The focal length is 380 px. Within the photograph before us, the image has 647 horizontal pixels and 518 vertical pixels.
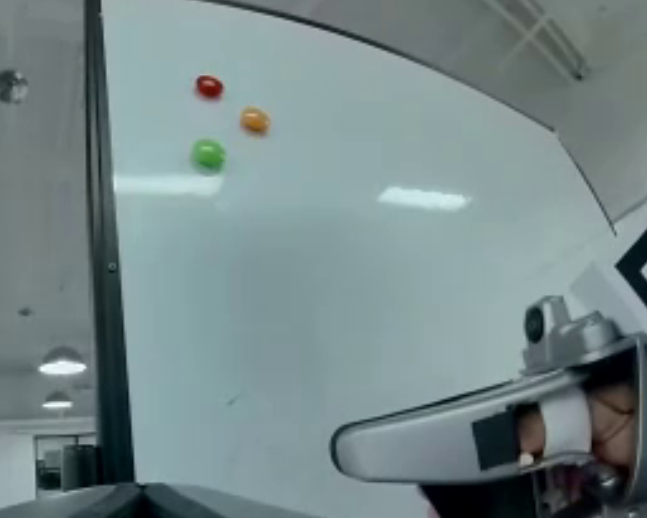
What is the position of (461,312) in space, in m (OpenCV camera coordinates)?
(0.138, 0.050, 0.406)

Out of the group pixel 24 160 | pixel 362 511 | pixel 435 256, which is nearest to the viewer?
pixel 362 511

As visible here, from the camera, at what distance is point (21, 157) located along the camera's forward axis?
228.6 cm

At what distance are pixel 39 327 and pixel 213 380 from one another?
14.206 feet

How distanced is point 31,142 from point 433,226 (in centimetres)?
299.2

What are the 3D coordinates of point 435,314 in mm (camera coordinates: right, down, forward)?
(106, 49, 380)

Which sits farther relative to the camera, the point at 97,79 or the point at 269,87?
the point at 269,87

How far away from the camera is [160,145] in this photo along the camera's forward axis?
0.979ft

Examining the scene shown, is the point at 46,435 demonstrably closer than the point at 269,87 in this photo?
No

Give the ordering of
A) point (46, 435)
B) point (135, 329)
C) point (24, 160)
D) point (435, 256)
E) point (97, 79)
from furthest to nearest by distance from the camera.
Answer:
1. point (46, 435)
2. point (24, 160)
3. point (435, 256)
4. point (97, 79)
5. point (135, 329)

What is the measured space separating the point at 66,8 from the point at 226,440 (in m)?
2.638

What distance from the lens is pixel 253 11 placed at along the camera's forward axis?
533 mm

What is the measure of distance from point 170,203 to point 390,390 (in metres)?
0.222

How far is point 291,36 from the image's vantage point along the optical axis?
53.6cm

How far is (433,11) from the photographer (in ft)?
9.577

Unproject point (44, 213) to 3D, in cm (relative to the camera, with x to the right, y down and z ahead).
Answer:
(-238.9, -48.5, 275.0)

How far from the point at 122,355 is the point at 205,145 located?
0.647 feet

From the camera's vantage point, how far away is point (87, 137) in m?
0.268

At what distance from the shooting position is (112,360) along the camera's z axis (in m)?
0.190

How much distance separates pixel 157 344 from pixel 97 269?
0.065m

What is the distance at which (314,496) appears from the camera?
228 mm

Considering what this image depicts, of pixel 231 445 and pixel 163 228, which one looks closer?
pixel 231 445

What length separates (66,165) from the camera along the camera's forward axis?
255.1cm
